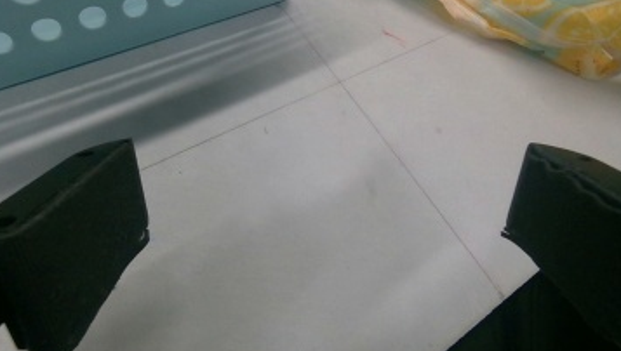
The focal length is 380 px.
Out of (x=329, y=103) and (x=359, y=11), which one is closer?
(x=329, y=103)

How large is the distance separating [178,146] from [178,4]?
55 millimetres

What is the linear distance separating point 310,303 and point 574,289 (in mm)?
77

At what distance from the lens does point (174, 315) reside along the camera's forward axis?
0.116m

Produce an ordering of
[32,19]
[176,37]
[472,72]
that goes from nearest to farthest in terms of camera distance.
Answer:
[32,19], [176,37], [472,72]

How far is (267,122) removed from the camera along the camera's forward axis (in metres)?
0.153

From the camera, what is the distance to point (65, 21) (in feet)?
0.414

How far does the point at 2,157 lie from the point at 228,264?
8.6cm

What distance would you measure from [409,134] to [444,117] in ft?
0.069

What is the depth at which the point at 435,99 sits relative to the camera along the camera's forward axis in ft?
0.577

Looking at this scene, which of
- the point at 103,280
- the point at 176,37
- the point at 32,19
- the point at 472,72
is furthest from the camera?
the point at 472,72

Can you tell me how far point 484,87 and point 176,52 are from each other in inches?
5.63

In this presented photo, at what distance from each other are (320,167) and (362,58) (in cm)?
6.2

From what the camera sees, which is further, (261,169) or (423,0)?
(423,0)

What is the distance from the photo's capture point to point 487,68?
0.628 ft

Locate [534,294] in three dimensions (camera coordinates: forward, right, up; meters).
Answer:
(0.143, 0.085, -0.045)

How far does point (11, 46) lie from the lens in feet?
0.404

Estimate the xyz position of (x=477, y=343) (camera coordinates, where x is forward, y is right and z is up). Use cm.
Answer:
(13.0, 5.8, -5.9)

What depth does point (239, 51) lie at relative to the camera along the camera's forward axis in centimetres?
16.6

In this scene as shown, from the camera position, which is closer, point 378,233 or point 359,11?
point 378,233

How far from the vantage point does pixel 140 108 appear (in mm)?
145

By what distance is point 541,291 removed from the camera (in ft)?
0.472

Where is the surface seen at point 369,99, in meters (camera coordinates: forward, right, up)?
(0.168, 0.026, 0.033)
